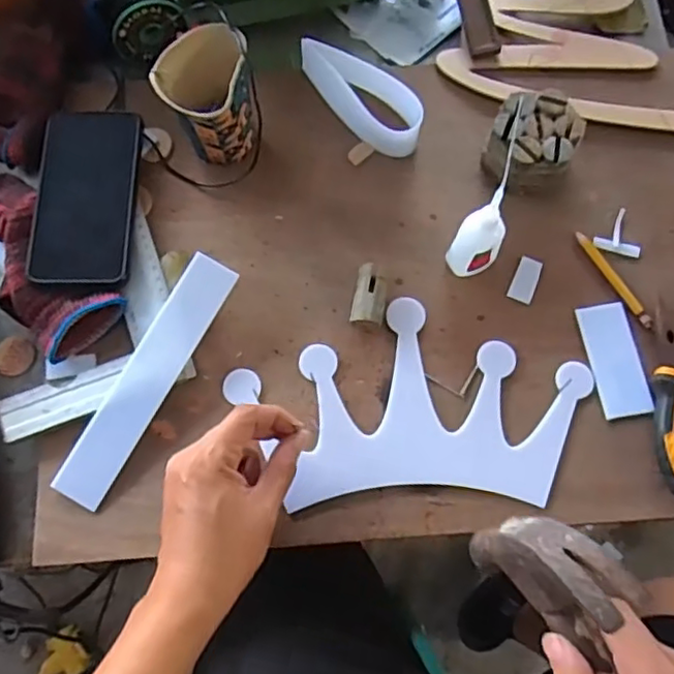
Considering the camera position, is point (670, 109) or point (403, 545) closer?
point (670, 109)

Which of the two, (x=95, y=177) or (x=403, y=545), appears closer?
(x=95, y=177)

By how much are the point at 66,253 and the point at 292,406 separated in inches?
8.90

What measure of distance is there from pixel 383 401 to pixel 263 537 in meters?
0.15

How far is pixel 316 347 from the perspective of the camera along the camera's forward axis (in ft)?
1.70

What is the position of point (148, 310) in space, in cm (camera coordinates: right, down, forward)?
(-15.3, -2.1, 52.4)

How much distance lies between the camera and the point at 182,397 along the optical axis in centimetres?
51.1

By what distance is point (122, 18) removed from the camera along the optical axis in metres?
0.56

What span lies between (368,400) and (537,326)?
0.497 feet

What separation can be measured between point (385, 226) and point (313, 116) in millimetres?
127

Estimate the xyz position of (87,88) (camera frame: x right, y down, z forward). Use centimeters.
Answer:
(-23.0, -22.9, 59.3)

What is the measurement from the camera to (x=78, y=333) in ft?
1.67

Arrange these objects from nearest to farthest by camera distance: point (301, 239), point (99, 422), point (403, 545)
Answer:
point (99, 422) < point (301, 239) < point (403, 545)

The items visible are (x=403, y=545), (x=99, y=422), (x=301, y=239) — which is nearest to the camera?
(x=99, y=422)

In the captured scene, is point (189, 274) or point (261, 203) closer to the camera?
point (189, 274)

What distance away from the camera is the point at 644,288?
20.90 inches

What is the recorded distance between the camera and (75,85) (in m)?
0.59

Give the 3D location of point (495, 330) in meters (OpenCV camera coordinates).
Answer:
(0.130, -0.005, 0.527)

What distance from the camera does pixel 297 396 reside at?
510mm

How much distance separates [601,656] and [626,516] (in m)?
0.15

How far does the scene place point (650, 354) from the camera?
0.52 m

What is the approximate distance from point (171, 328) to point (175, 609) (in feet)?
0.69

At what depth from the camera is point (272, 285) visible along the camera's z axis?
539 mm
